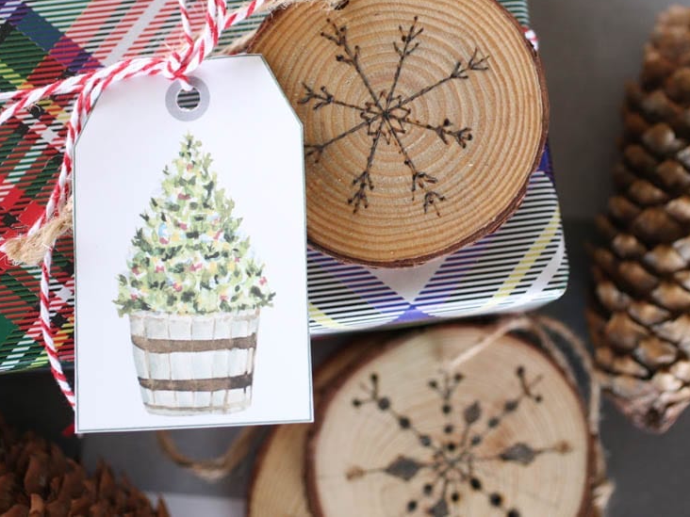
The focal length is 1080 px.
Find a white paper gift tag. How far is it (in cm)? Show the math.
Location: (192, 253)
Opposite edges: (187, 426), (206, 61)
Size in the image = √((206 − 187)² + (426 − 61)²) = 365 px
Real size ≈ 8.5 cm
Distance = focal length × real size / size in the image = 1080 × 8.5 / 365 = 25.2 cm
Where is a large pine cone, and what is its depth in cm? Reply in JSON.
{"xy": [675, 224], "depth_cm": 32.4}
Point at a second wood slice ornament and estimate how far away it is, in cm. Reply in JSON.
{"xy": [406, 110], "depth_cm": 26.5}
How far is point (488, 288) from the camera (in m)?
0.29
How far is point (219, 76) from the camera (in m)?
0.25
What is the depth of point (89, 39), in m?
0.29
